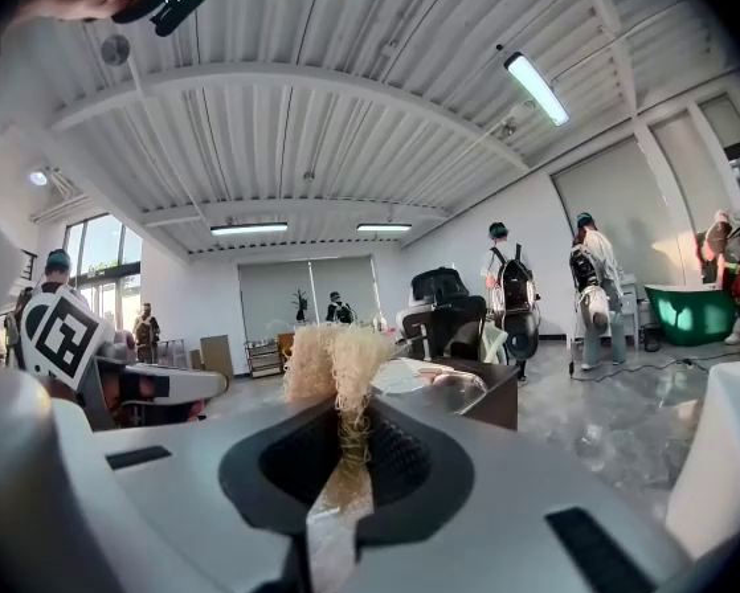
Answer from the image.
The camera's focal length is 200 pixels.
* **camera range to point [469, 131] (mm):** 1696
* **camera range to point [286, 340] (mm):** 4064
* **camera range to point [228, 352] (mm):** 3632
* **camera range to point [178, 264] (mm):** 3305
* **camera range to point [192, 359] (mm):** 3215
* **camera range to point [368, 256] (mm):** 5110
